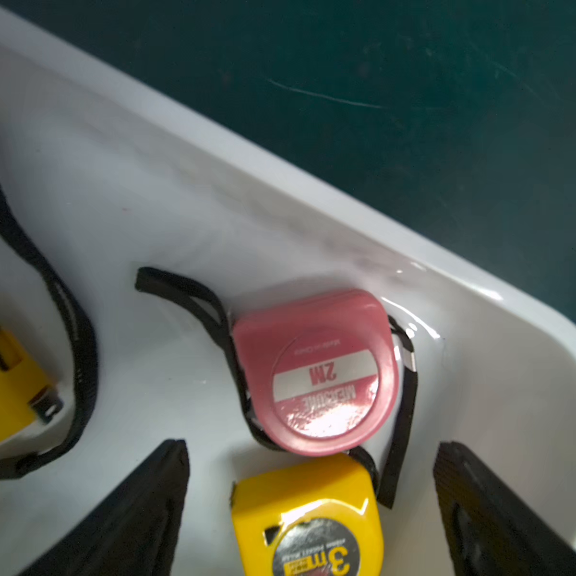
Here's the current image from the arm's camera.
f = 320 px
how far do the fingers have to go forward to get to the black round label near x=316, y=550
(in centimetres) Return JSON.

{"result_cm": 0.8}

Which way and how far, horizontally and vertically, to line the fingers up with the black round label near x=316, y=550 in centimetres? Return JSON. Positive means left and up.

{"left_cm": -0.1, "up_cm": -6.2}

